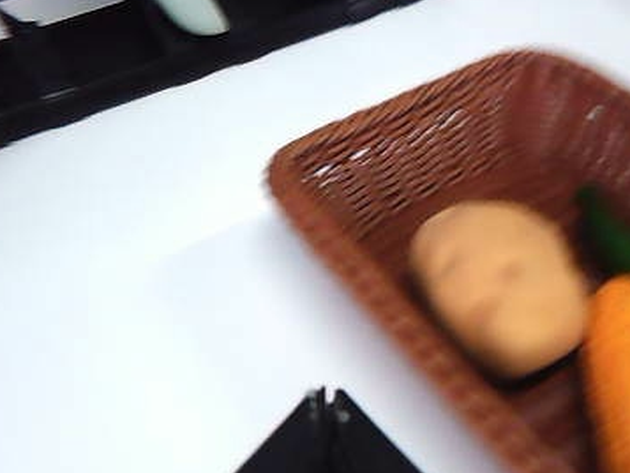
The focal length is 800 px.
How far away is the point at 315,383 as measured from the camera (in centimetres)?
39.0

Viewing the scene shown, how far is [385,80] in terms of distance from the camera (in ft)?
1.876

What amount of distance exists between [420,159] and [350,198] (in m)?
0.047

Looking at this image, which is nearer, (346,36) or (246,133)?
(246,133)

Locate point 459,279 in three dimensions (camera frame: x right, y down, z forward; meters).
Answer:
(0.061, 0.018, 0.339)

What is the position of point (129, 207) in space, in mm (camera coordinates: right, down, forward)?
(-115, -18, 502)

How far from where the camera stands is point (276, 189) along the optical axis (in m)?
0.405

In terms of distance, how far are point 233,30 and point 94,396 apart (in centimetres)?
30.6

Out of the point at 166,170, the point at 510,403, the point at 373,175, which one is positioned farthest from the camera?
the point at 166,170

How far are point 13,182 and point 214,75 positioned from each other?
16.4 centimetres

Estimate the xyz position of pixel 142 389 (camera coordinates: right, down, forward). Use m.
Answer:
(-0.086, 0.076, 0.398)

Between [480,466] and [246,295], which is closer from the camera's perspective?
[480,466]

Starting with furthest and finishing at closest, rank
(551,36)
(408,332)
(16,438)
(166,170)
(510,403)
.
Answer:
(551,36), (166,170), (16,438), (510,403), (408,332)

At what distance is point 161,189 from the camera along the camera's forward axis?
511 millimetres

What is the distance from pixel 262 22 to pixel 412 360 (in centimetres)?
36.4

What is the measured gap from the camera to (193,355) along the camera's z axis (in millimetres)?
411

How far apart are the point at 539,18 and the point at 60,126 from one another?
361 millimetres

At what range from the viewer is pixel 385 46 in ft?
1.979

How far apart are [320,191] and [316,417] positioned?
1.020 ft

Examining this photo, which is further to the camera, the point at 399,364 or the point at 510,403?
the point at 399,364

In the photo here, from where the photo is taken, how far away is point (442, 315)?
0.348 m

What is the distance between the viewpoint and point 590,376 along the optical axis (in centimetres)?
32.7

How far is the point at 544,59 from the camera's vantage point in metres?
0.445
